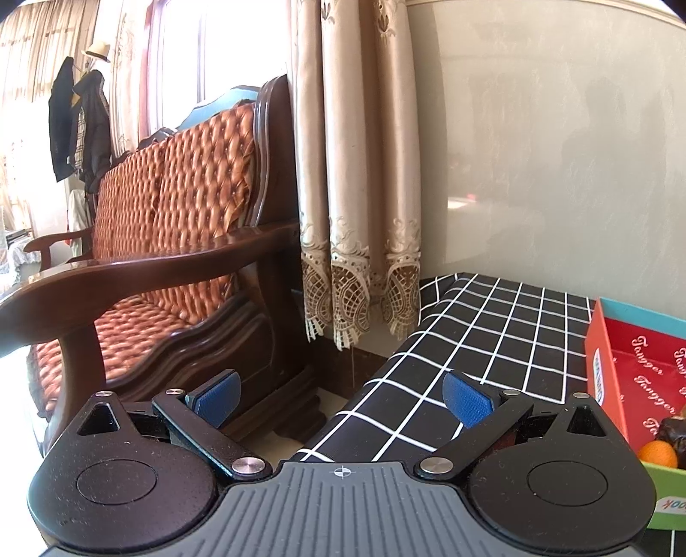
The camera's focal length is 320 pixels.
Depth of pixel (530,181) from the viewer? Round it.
0.44 metres.
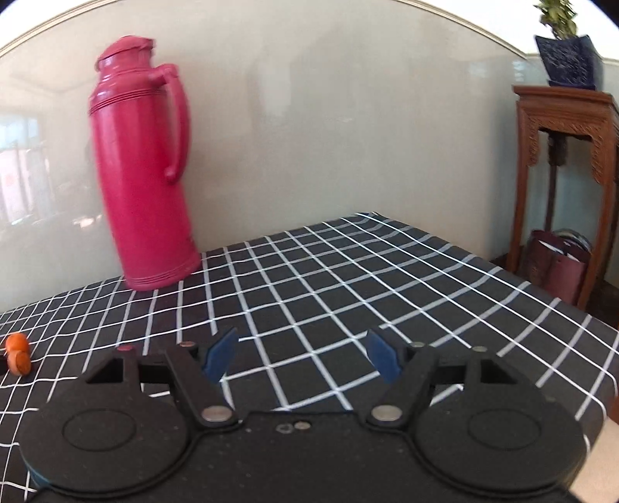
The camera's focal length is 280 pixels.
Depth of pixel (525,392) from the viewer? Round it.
0.05 metres.
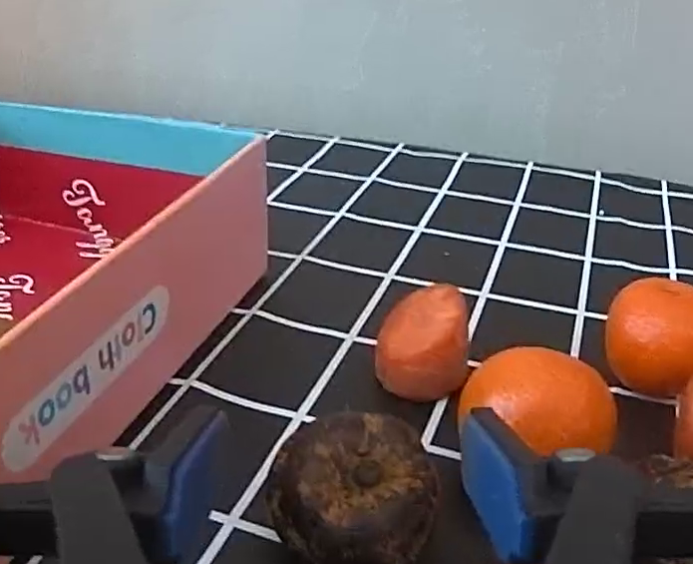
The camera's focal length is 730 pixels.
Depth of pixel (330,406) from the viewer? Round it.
0.23 metres.
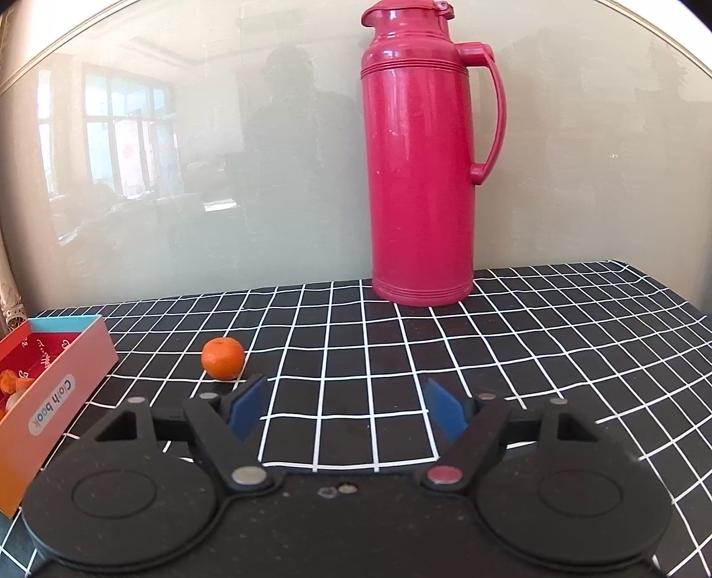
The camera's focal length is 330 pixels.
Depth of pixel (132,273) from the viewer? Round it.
0.49 metres.
